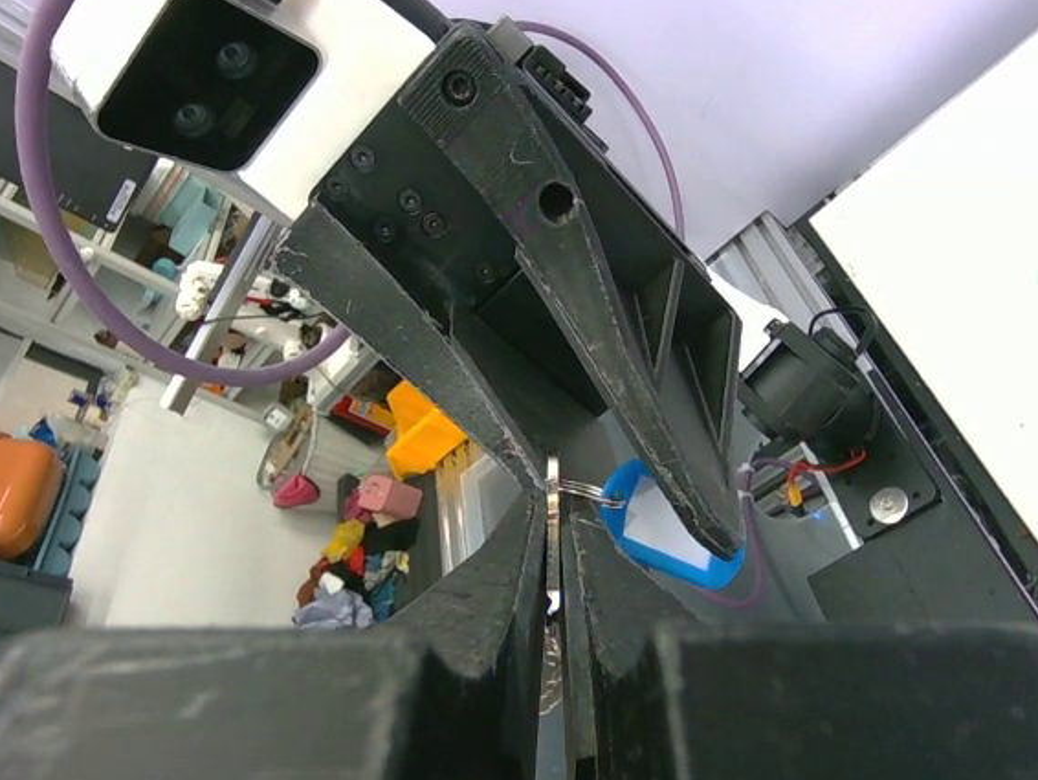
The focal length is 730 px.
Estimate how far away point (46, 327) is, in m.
2.512
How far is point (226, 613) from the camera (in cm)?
230.6
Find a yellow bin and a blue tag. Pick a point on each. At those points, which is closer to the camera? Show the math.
Yellow bin: pixel (430, 435), depth: about 102.6 cm
Blue tag: pixel (646, 525), depth: about 17.1 cm
Comparison: 17.1 < 102.6
Answer: blue tag
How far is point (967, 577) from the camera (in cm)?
50.5
